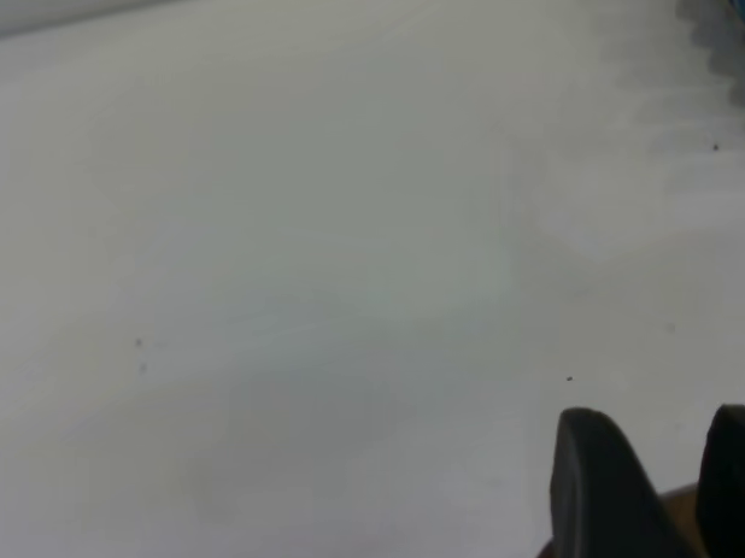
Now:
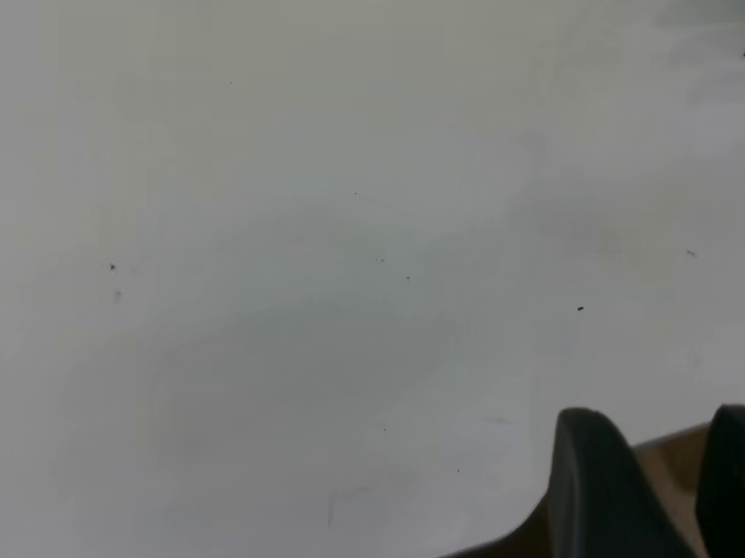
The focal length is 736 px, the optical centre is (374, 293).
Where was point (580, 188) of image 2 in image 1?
[568, 264]
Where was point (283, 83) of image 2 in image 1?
[296, 171]
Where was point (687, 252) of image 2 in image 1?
[669, 323]
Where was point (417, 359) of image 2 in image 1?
[421, 424]
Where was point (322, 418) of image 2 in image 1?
[333, 481]
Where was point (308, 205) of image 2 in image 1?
[318, 281]
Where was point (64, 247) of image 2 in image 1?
[95, 323]
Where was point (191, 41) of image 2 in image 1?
[212, 134]
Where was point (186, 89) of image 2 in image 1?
[207, 178]
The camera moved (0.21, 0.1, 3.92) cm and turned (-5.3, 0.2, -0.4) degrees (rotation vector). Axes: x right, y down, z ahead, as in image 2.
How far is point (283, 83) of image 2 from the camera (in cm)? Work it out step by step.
In image 1: (296, 171)
Lens distortion: small
With the camera's turn undone = (296, 171) rotated by (5.3, -0.2, 0.4) degrees = (293, 99)
Parallax in y = 99 - 83 = 16 px
Pixels from centre = 99 - 293 = -194 px
Depth = (focal length · move down - pixels from centre · move ahead) / parallax = (736 · 0.1 - (-194) · 3.92) / 16 = (73.6 - (-760.48)) / 16 = 834.08 / 16 = 52.1 cm
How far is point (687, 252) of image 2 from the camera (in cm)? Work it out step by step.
In image 1: (669, 323)
Lens distortion: small
With the camera's turn undone = (669, 323) rotated by (5.3, -0.2, 0.4) degrees = (666, 257)
Parallax in x = 666 - 687 = -21 px
Pixels from centre = 666 - 374 = 292 px
Depth = (focal length · move right - pixels from centre · move ahead) / parallax = (736 · 0.21 - 292 · 3.92) / (-21) = (154.56 - 1144.64) / (-21) = -990.08 / (-21) = 47.1 cm
